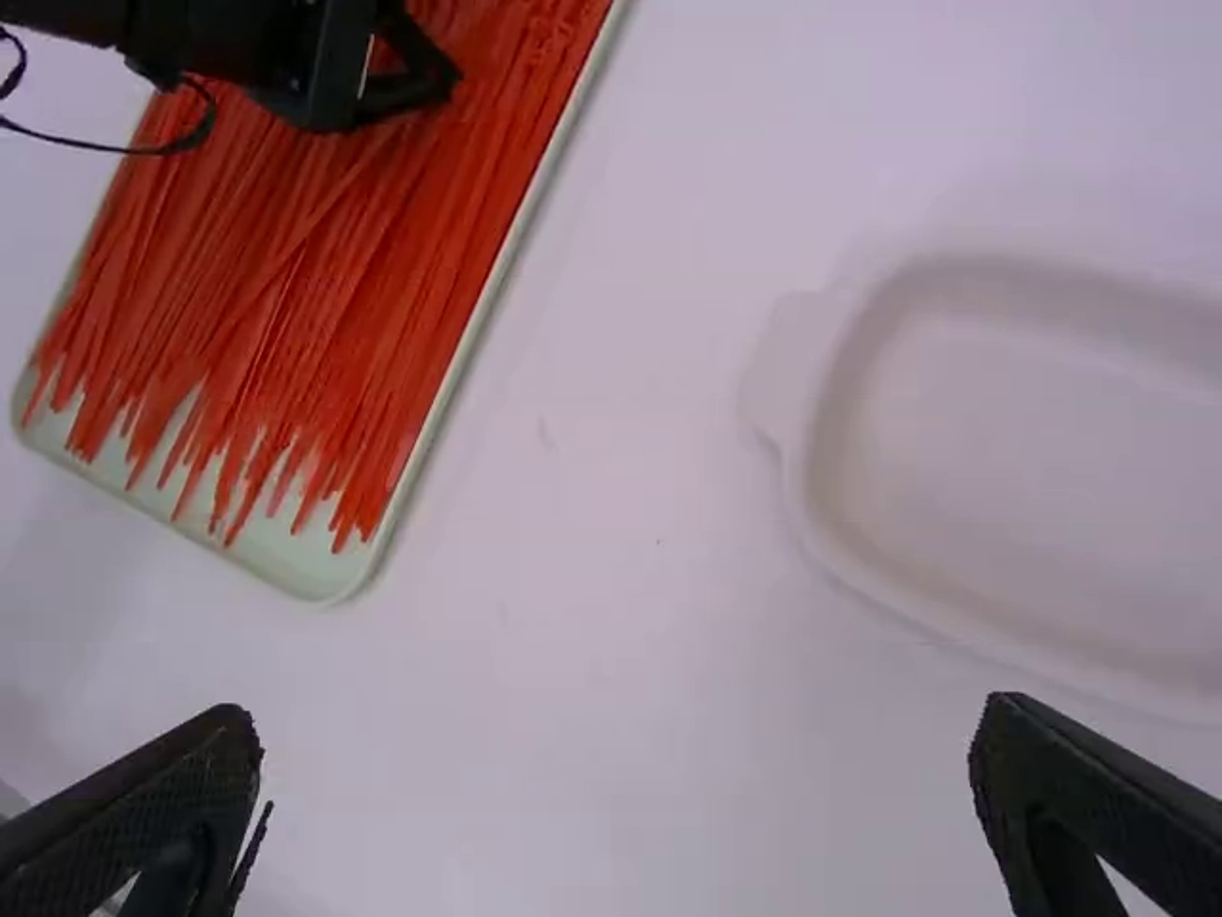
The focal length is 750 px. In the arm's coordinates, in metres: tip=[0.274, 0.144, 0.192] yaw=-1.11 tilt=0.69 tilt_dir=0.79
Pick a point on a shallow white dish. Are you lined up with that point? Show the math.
Shallow white dish: pixel (1011, 461)
Spot straight below the gripper: (764, 651)
Error right in the picture: about 0.100 m
Error up in the picture: about 0.074 m
Picture right, in the arm's axes = (cos(yaw), sin(yaw)) = (cos(-1.11), sin(-1.11)) = (0.445, -0.896)
Picture up, in the arm's axes = (-sin(yaw), cos(yaw)) = (0.896, 0.445)
Move = error right * picture right + error up * picture up = 0.100 * (0.445, -0.896) + 0.074 * (0.896, 0.445) = (0.111, -0.057) m
Goal = tip + move = (0.274, 0.144) + (0.111, -0.057) = (0.385, 0.087) m
Distance to move = sqrt(0.111^2 + (-0.057)^2) = 0.125 m
Lined up (within 0.02 m)? 0.125 >= 0.02, so no
